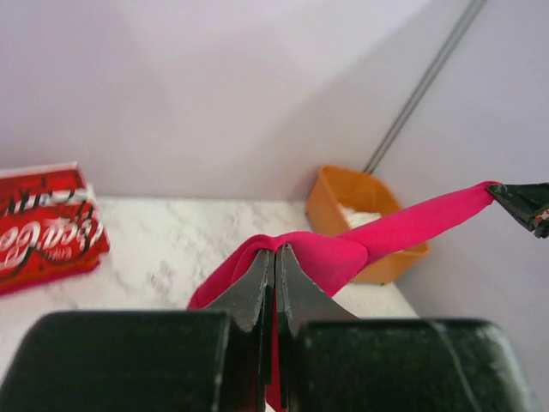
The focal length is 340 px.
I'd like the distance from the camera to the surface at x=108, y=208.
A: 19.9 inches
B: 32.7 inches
B
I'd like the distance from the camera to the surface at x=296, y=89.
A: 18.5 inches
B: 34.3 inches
B
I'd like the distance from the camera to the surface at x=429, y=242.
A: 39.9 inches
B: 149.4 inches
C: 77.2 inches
A
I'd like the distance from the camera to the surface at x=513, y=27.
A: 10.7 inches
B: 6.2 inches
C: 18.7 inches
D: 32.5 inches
D
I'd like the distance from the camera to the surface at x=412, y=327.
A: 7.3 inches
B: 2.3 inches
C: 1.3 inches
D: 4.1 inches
C
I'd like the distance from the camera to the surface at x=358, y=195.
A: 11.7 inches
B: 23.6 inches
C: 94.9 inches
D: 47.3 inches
D
